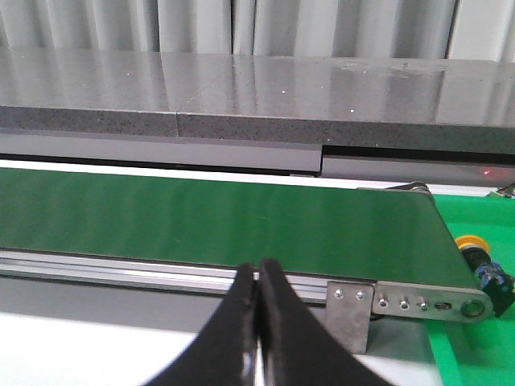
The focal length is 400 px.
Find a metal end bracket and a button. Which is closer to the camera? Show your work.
Metal end bracket: pixel (418, 301), depth ≈ 28.7 cm
Button: pixel (480, 259), depth ≈ 37.1 cm
Depths: 28.7 < 37.1
Closer: metal end bracket
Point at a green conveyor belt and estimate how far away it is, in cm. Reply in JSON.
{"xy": [218, 221], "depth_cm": 36.8}
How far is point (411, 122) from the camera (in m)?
0.56
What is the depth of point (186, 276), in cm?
31.6
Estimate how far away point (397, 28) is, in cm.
115.1
